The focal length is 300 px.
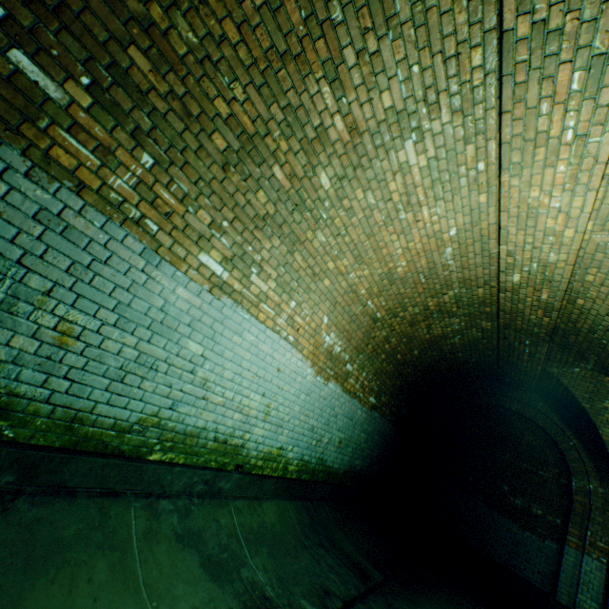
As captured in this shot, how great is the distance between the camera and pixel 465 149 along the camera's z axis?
3.18 m

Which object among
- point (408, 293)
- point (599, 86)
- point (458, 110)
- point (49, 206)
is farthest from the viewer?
point (408, 293)

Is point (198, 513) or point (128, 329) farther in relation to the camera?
point (198, 513)

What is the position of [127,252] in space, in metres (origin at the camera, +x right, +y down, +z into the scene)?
(-1.34, -0.39, 2.30)

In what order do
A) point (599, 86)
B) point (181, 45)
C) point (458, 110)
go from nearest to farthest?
point (181, 45) < point (599, 86) < point (458, 110)

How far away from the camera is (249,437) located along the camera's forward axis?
3805 millimetres

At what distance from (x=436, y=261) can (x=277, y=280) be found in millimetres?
2642

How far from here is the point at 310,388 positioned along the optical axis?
464 cm

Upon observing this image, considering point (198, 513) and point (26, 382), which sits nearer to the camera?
point (26, 382)

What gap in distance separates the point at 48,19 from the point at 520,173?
391 cm

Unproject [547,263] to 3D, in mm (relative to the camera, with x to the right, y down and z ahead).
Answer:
(3177, -541, 3979)

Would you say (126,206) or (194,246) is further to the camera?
(194,246)

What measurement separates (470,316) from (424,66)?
4.71 metres

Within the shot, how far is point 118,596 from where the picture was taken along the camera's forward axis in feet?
6.39

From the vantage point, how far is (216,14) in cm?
212

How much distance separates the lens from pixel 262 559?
10.4ft

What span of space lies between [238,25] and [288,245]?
73.9 inches

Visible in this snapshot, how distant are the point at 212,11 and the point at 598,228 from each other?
4.26m

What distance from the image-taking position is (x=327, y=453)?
5527 millimetres

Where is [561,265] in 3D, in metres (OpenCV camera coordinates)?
(3.30, -0.51, 3.90)

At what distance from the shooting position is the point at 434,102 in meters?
2.83

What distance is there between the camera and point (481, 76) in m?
2.60

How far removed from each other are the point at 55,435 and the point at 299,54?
3.44m
